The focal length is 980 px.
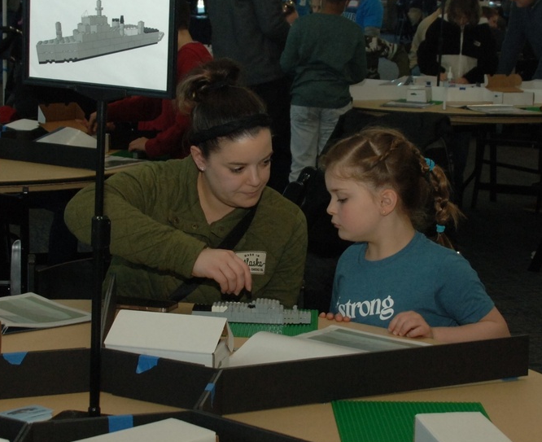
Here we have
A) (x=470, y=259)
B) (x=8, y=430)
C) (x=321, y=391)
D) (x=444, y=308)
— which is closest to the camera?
(x=8, y=430)

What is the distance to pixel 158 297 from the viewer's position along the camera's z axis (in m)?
2.24

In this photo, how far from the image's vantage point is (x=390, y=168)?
2229 mm

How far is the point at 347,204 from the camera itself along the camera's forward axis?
2195 mm

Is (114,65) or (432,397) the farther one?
(432,397)

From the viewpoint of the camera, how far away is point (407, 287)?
2097mm

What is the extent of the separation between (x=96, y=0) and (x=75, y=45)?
0.21ft

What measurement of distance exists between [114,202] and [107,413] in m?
0.81

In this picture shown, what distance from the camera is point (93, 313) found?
1239mm

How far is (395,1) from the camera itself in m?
15.9

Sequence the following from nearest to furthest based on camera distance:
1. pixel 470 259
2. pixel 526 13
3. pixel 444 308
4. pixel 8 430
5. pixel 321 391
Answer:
1. pixel 8 430
2. pixel 321 391
3. pixel 444 308
4. pixel 470 259
5. pixel 526 13

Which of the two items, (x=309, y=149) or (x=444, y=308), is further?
(x=309, y=149)

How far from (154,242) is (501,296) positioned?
9.24 ft

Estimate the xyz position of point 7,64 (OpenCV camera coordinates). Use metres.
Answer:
(-1.76, -1.05, 6.54)

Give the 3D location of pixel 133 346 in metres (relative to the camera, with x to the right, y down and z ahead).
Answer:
(-0.21, 0.19, 1.45)

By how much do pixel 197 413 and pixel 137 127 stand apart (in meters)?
3.66

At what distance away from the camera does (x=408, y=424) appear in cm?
136

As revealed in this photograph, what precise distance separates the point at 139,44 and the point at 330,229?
81.3 inches

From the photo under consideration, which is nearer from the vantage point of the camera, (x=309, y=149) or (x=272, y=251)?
(x=272, y=251)

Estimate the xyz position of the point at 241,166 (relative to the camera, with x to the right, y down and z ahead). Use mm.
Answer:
(-65, -119, 2144)

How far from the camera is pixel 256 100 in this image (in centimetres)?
224

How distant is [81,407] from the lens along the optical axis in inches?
55.5

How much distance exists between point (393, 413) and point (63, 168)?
226 centimetres
